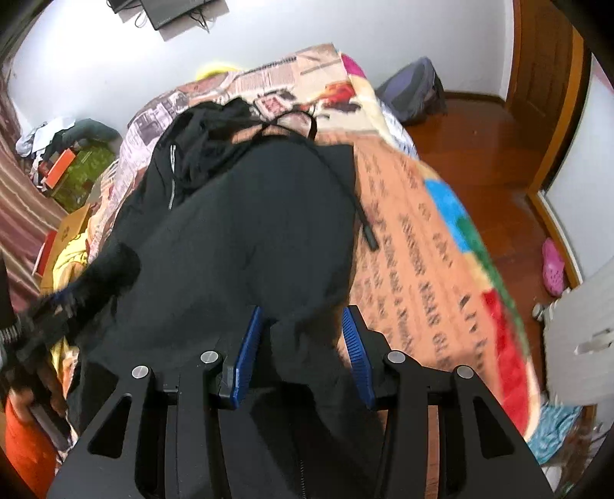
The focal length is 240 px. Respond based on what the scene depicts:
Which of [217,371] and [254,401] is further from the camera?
[254,401]

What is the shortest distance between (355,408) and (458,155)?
126.0cm

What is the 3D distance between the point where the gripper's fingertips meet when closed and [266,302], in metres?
0.04

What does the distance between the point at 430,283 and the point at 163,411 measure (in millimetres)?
185

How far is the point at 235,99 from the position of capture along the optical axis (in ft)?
1.04

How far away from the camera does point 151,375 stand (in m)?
0.06

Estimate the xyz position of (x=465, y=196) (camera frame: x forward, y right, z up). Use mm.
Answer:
(806, 706, 246)

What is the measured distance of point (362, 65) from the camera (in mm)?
1061

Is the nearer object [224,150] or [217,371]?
[217,371]

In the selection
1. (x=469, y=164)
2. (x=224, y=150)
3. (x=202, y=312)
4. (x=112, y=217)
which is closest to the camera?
(x=202, y=312)

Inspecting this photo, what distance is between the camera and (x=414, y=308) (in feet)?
0.50

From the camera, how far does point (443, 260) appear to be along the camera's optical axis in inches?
6.84

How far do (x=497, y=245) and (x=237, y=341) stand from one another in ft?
3.21

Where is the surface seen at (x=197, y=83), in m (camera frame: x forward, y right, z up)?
(0.580, -0.340, 0.567)

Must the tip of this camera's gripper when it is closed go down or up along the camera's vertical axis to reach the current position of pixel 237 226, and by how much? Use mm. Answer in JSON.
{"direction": "up", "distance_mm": 59}

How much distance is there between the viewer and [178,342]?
0.490 feet

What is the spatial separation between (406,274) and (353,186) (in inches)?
3.47

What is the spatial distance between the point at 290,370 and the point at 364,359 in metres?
0.06

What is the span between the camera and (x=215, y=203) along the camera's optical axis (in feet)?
0.66

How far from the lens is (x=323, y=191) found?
0.650ft

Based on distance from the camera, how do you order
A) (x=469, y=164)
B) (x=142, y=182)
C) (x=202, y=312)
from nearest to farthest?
(x=202, y=312) < (x=142, y=182) < (x=469, y=164)

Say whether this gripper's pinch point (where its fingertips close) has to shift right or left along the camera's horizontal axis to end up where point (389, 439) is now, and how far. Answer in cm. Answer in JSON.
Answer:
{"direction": "right", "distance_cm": 2.2}

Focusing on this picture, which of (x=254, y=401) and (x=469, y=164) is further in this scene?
(x=469, y=164)

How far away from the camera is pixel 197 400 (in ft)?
0.18

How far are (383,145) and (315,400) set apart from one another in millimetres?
313

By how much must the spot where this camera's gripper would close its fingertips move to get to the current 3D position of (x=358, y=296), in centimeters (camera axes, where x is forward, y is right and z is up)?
(3.9, 4.2, 0.6)

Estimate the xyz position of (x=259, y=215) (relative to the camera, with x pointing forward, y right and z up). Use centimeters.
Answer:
(19.7, -3.4, 3.3)
